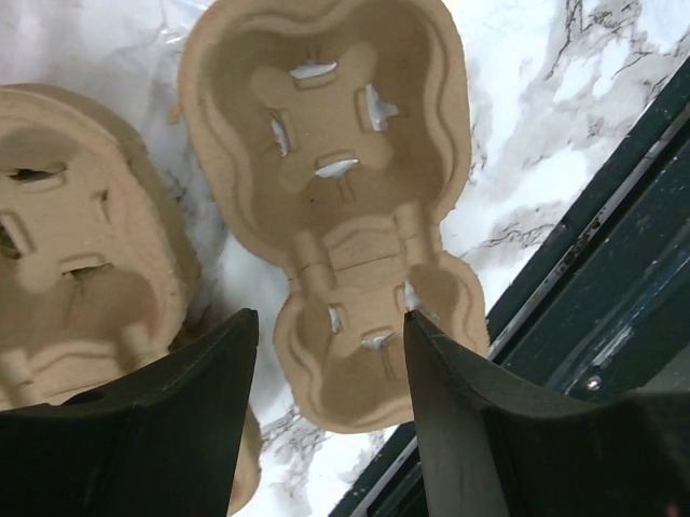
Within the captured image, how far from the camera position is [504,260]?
25.0 centimetres

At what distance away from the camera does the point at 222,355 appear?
106 millimetres

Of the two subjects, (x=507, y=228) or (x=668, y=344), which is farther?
(x=668, y=344)

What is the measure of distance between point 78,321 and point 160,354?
36mm

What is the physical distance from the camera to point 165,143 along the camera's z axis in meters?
0.191

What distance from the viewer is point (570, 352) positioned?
29.3 cm

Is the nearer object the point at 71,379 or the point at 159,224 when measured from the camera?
the point at 159,224

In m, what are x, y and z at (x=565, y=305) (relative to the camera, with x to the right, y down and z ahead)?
(0.143, 0.027, 0.276)

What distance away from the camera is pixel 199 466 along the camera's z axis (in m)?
0.091

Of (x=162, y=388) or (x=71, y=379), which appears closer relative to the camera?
(x=162, y=388)

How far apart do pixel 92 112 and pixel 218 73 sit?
0.044 m

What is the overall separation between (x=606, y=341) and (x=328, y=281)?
0.220 metres

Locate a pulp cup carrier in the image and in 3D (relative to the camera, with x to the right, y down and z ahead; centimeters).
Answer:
(334, 162), at (-0.6, -5.0, 20.7)

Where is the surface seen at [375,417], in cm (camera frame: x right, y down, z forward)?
(1.5, 8.4, 23.1)

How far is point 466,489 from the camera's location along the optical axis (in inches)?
2.88

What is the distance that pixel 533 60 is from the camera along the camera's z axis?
200 millimetres

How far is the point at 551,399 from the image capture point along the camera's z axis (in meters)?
0.071

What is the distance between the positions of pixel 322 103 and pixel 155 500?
6.65 inches
